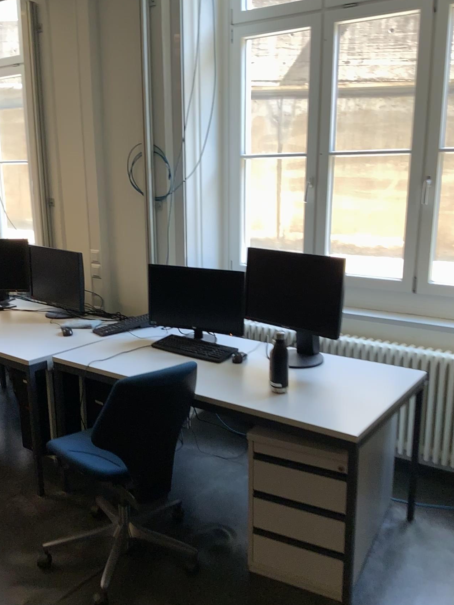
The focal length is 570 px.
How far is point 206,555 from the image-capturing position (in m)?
2.44

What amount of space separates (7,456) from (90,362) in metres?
1.12

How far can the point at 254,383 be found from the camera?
2.41 metres

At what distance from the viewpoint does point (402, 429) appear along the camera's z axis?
277cm

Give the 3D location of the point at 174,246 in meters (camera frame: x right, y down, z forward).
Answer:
(-0.33, -0.34, 3.54)

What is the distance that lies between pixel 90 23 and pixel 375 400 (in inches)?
110

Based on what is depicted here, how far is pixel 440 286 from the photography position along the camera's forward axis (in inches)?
123

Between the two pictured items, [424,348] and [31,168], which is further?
[31,168]

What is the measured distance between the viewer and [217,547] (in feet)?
8.18

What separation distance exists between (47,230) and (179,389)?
7.56 feet

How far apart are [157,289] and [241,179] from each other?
4.07ft

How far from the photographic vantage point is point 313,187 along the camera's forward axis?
3.43 m

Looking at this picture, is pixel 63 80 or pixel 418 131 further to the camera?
pixel 63 80

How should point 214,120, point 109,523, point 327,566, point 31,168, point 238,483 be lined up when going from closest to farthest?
1. point 327,566
2. point 109,523
3. point 238,483
4. point 214,120
5. point 31,168

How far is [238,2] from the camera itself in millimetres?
3494

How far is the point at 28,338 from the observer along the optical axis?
3.13 meters

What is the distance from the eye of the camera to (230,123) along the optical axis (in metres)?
3.76

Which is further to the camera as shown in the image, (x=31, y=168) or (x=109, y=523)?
(x=31, y=168)

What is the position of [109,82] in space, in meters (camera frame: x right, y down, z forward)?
(-0.72, -1.34, 3.49)

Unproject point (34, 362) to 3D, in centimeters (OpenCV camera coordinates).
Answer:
(-96, 30, 284)

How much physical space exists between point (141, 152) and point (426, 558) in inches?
99.5

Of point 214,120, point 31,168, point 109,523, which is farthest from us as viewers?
point 31,168

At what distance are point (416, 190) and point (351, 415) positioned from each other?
4.96 feet
